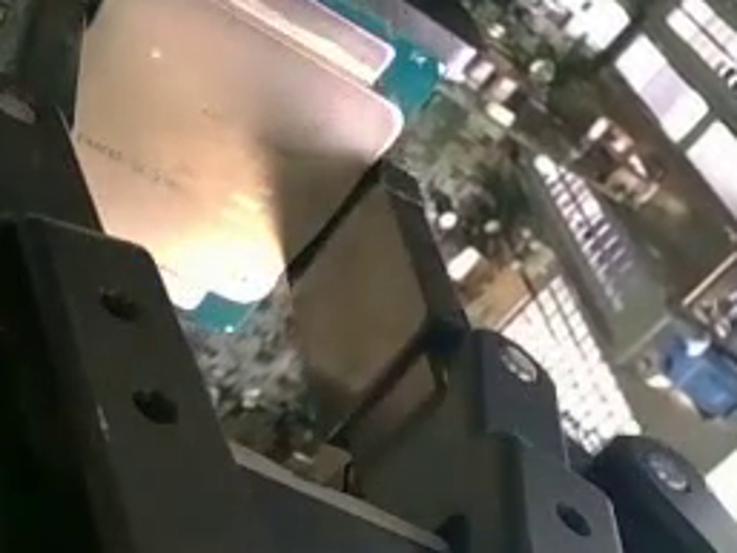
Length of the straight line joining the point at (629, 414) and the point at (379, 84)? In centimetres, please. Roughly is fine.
They're about 21 centimetres apart.
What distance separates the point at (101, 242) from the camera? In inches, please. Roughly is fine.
Approximately 4 inches.
